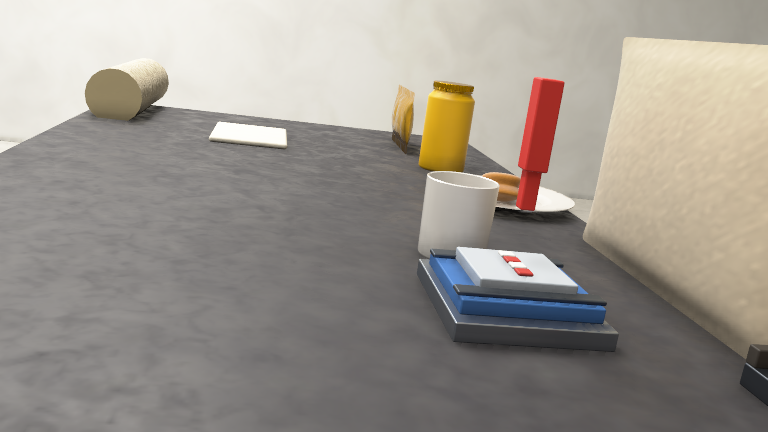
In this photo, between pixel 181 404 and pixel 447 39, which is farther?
pixel 447 39

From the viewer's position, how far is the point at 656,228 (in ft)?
2.78

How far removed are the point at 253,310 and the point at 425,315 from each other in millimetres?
168

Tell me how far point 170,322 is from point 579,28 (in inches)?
191.81

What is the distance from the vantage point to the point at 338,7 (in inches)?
187.09

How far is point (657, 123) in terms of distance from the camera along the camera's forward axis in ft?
2.83

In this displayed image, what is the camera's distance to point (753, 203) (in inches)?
27.09

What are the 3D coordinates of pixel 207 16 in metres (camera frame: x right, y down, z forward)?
(-1.145, -1.295, 4.653)

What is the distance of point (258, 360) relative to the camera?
0.57 metres

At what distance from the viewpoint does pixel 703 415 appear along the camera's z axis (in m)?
0.58

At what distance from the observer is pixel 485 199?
85.3 centimetres

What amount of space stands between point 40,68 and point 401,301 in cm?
457.2

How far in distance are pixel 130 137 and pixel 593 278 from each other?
3.067 ft

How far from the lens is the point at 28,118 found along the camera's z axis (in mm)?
4666

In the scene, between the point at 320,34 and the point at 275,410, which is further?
the point at 320,34

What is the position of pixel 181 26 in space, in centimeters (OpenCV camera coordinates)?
(-131.2, -122.8, 464.7)

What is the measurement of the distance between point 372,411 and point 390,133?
1.47m

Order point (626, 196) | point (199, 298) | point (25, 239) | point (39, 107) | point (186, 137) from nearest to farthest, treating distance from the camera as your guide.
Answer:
point (199, 298) → point (25, 239) → point (626, 196) → point (186, 137) → point (39, 107)

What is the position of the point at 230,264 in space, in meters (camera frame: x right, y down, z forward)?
(-0.166, 0.052, 0.774)

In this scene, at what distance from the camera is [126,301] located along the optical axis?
2.115ft

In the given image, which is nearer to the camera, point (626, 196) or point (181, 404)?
point (181, 404)

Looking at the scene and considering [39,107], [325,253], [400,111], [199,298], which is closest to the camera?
[199,298]

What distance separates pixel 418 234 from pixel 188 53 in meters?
4.09
